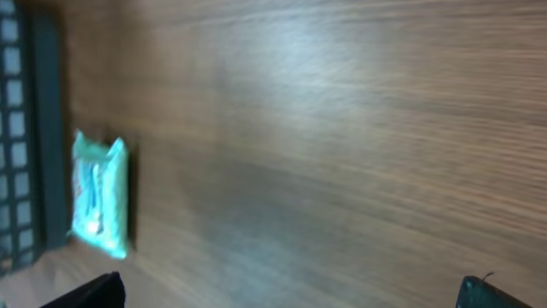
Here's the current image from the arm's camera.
depth to pixel (218, 190)	293 mm
camera range to pixel (115, 57)	373 mm
range to pixel (171, 174)	331 mm
